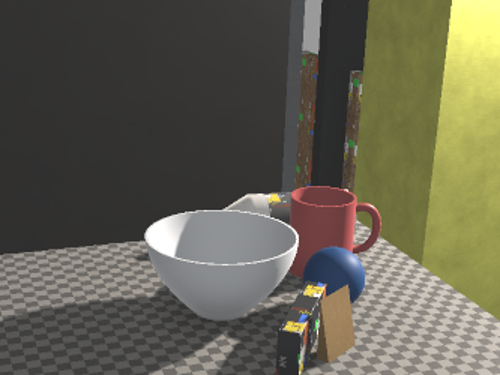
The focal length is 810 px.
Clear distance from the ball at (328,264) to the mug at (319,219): 32 mm
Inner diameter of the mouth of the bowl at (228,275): 152 mm
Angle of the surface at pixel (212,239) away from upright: 26°
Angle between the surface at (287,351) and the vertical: 0°
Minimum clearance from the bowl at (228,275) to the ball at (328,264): 20 mm
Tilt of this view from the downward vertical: 73°
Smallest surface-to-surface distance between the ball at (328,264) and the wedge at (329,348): 44 mm
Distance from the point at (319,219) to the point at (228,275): 183 mm
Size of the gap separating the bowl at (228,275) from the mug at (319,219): 45 mm
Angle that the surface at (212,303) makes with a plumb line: 37°
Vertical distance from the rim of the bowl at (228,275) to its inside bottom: 80 mm
